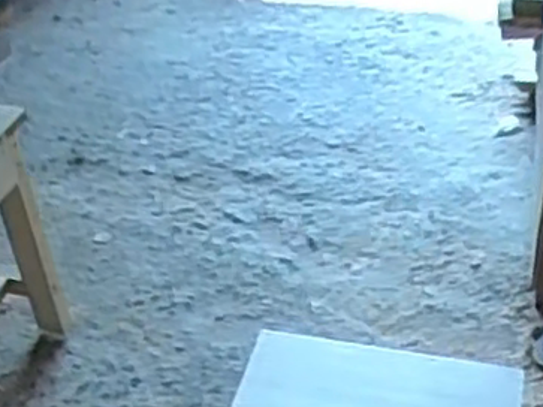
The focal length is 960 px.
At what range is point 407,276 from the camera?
202.6 cm

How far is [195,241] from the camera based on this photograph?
2161 millimetres

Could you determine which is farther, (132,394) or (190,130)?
(190,130)

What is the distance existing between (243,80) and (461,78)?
625mm

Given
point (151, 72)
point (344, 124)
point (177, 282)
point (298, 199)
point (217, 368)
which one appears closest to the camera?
point (217, 368)

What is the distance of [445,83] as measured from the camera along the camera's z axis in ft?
8.954

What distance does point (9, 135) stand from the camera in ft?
5.367

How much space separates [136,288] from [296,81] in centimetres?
97.1

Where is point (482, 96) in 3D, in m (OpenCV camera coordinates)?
(0.571, -0.289, 2.617)

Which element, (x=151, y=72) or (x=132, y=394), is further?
(x=151, y=72)

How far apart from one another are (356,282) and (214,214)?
413mm

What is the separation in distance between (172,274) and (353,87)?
37.32 inches

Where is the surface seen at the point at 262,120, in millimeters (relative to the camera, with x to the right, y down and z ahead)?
(-24, -221, 2579)

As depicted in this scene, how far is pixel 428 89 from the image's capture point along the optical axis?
2.707 metres

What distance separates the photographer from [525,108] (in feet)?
8.105

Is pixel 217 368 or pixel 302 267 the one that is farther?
pixel 302 267

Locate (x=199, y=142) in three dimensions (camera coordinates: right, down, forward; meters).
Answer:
(-0.186, -0.156, 2.502)

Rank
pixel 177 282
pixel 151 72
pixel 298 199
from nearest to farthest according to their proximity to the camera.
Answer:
pixel 177 282, pixel 298 199, pixel 151 72

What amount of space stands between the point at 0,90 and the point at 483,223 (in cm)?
136.6

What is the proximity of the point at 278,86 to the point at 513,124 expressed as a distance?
694mm

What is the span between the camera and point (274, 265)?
82.22 inches

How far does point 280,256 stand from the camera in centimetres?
210.9

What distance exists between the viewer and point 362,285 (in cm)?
201.1
